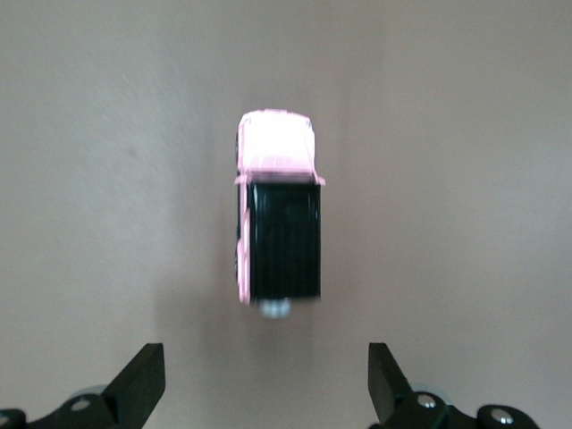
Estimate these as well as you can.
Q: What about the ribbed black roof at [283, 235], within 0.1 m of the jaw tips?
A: Yes.
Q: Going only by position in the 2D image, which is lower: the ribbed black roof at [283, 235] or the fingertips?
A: The fingertips.
